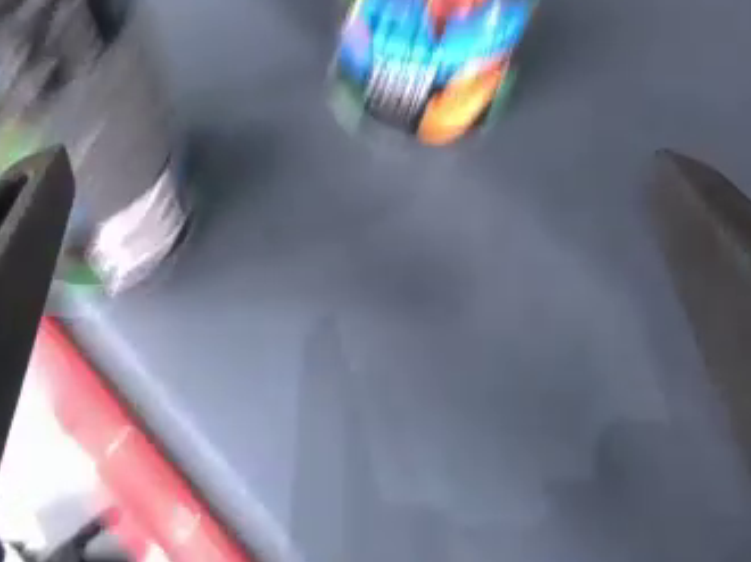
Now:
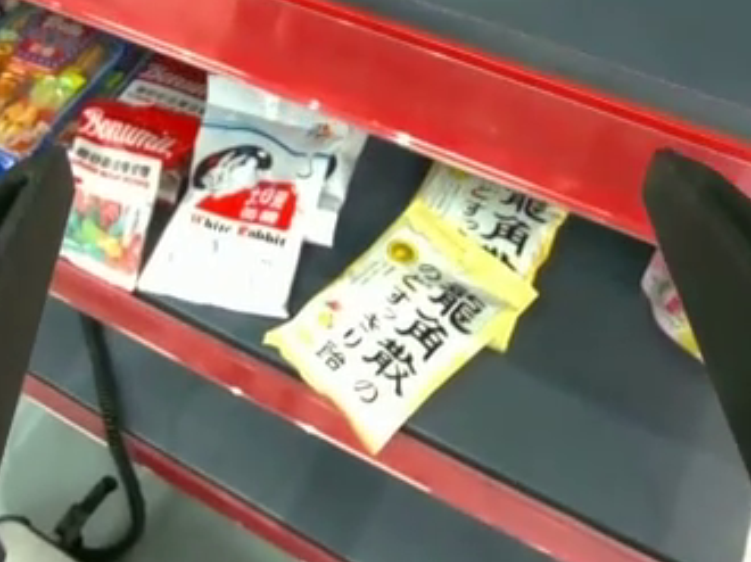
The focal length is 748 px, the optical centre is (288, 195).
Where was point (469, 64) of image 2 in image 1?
out of view
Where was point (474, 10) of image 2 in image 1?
out of view
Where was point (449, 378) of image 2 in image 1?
out of view
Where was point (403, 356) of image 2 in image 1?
out of view
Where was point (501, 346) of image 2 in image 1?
out of view
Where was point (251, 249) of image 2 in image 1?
hidden
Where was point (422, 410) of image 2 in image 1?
out of view
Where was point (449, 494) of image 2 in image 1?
out of view
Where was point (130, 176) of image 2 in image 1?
hidden
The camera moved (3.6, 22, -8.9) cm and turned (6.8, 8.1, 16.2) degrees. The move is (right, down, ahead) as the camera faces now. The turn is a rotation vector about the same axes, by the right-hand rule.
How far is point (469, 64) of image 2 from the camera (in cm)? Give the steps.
Match in image 1: out of view, so can't triangulate
Depth ≈ 23.3 cm
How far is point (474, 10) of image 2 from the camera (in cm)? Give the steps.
Match in image 1: out of view, so can't triangulate
Depth ≈ 24.2 cm
